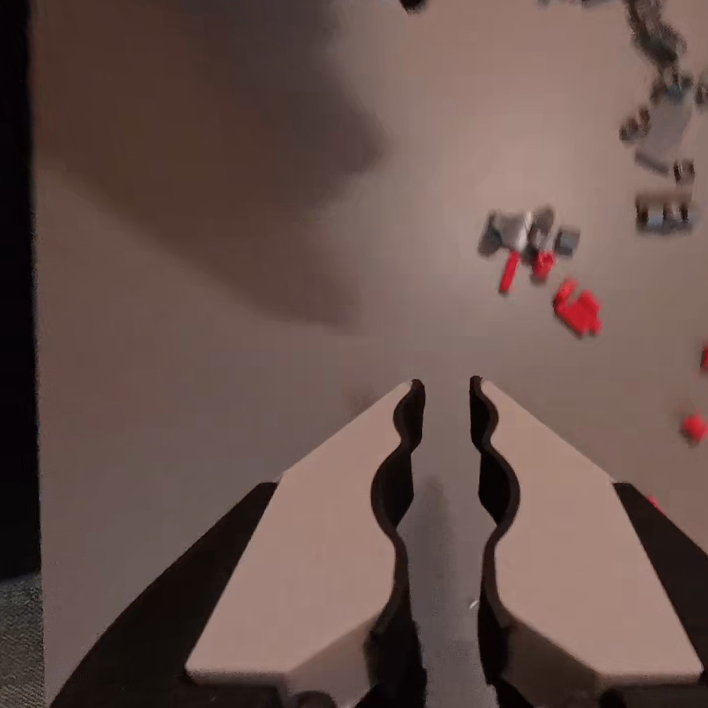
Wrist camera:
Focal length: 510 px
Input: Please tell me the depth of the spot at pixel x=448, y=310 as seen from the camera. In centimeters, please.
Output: 20.2
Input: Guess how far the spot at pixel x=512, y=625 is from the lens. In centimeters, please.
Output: 6.2
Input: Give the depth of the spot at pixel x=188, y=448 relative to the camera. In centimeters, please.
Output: 19.5
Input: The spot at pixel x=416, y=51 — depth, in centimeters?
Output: 23.5
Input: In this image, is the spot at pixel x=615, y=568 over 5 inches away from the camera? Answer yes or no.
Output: no
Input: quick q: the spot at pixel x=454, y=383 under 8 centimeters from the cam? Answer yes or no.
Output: no
